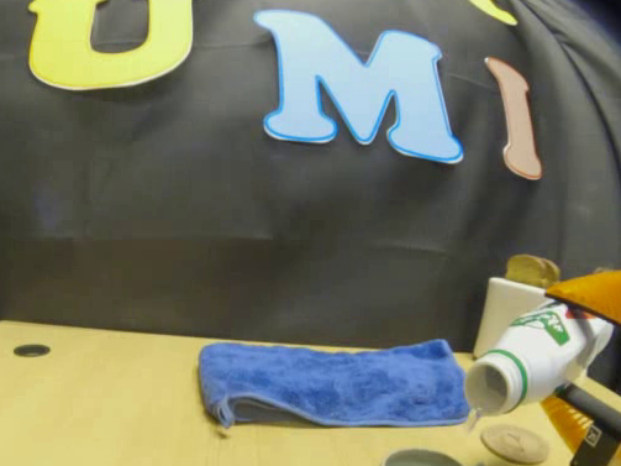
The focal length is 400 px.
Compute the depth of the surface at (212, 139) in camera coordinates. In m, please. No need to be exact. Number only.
0.59

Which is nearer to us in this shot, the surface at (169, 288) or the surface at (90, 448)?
surface at (90, 448)

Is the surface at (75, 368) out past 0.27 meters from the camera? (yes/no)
Yes

